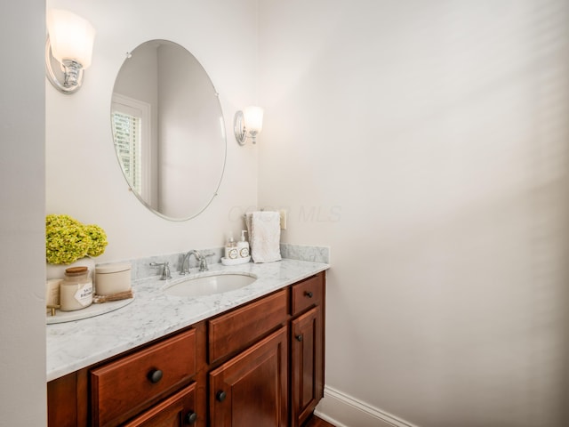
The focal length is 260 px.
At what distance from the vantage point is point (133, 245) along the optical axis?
1.16m

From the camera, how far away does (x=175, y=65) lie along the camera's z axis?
1.32 meters

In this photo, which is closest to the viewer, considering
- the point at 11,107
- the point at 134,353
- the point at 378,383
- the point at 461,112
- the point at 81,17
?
the point at 11,107

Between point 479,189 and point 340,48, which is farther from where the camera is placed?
point 340,48

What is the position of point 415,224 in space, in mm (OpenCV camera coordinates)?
(627, 53, 1265)

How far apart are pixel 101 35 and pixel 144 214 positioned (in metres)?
0.74

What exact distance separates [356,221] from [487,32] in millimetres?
977

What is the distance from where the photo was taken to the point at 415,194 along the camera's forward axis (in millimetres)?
1264

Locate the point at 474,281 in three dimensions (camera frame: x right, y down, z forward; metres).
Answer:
(0.82, 0.29, 1.14)

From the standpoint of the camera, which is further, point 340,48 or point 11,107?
point 340,48

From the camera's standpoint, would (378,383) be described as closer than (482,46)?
No

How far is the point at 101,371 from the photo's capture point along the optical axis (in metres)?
0.59

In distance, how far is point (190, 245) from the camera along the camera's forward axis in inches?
55.2

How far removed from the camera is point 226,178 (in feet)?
5.32

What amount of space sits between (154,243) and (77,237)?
0.39 metres

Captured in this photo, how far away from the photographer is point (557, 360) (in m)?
0.99

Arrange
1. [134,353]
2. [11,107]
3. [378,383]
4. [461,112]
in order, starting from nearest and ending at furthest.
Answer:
[11,107], [134,353], [461,112], [378,383]

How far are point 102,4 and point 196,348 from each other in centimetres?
134

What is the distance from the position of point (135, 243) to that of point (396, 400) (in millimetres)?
1466

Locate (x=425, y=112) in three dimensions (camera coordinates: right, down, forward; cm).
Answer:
(66, -47, 124)

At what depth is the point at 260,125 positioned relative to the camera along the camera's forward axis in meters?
1.68

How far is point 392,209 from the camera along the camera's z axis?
1.33 metres

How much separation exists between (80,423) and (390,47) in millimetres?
1791
